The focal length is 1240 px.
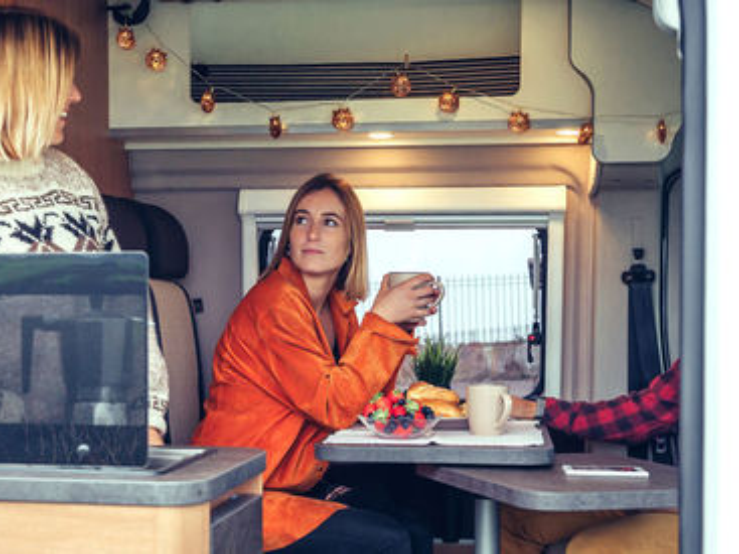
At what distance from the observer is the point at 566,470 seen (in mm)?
2109

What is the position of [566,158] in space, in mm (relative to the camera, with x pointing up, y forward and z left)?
(387, 4080, -640)

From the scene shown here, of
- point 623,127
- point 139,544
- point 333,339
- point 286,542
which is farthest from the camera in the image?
point 623,127

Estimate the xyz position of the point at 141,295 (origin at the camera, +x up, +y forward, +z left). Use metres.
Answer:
(-0.02, 1.31, 0.24)

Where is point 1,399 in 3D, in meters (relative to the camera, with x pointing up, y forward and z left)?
(-0.14, 1.36, 0.41)

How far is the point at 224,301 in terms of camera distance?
4116 millimetres

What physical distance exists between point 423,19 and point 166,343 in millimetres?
1335

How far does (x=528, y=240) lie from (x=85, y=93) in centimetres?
151

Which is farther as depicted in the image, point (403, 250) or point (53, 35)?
point (403, 250)

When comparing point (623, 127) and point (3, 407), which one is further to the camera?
point (623, 127)

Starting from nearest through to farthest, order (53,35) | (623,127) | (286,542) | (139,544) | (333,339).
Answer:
1. (139,544)
2. (53,35)
3. (286,542)
4. (333,339)
5. (623,127)

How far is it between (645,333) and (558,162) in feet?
2.05

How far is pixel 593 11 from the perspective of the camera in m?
3.79

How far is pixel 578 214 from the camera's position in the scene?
411cm

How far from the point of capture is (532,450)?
2.17 m

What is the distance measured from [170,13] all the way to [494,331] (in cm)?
146

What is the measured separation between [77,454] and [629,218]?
3028mm

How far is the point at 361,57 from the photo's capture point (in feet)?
12.8

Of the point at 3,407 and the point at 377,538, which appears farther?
the point at 377,538

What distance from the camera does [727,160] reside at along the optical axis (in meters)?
1.18

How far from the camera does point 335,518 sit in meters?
2.35

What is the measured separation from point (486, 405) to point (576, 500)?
0.63 m

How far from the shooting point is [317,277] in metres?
2.93
